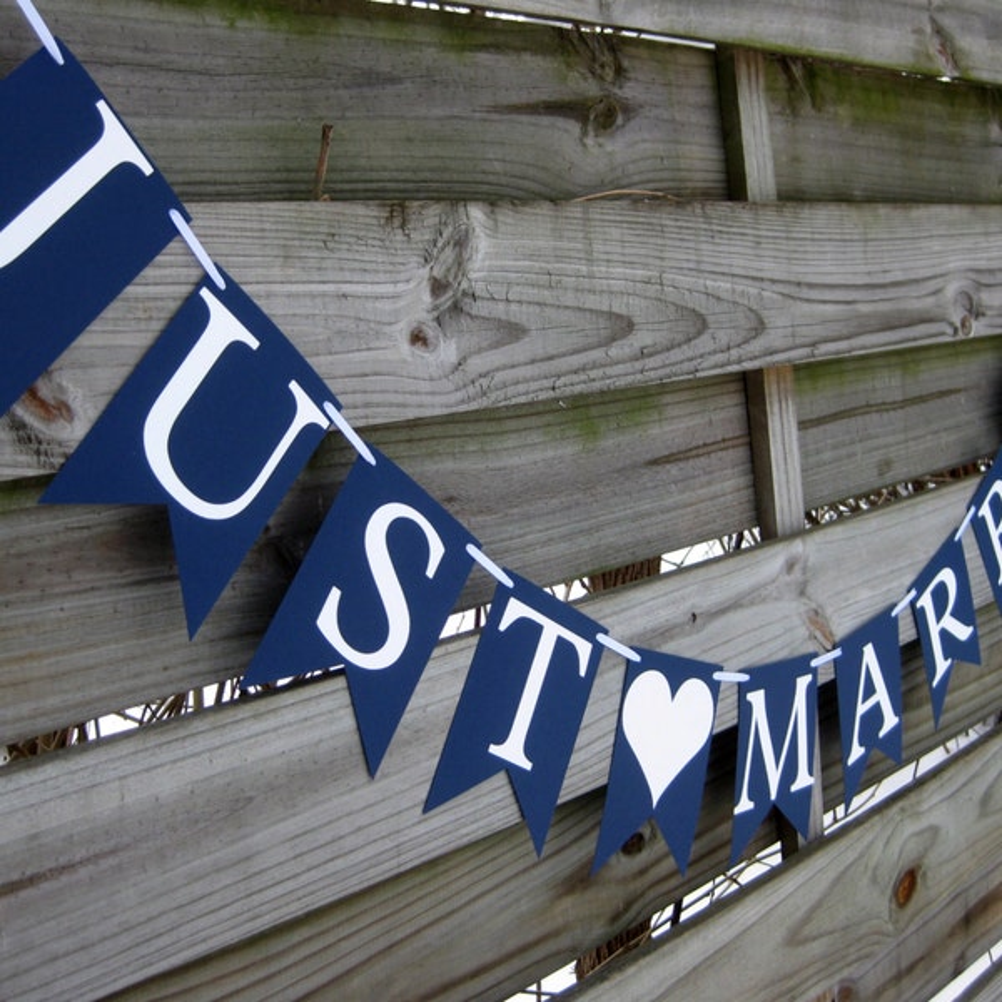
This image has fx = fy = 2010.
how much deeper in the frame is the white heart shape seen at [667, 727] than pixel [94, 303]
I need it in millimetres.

314 millimeters

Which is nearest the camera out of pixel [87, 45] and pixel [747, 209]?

pixel [87, 45]

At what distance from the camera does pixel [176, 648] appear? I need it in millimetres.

881 millimeters

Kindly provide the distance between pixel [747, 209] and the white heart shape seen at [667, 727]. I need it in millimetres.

300 millimeters

